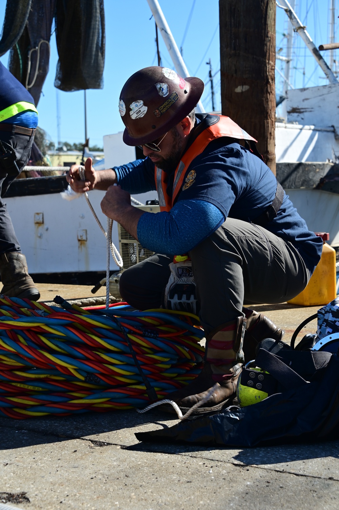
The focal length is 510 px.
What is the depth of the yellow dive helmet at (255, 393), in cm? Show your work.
Endpoints: (245, 365), (245, 406)
Physical size ≈ 14.0 cm
Size in the image = 406 - 365 = 41 px
Distance = focal length * physical size / size in the image = 510 * 14.0 / 41 = 174.1 cm
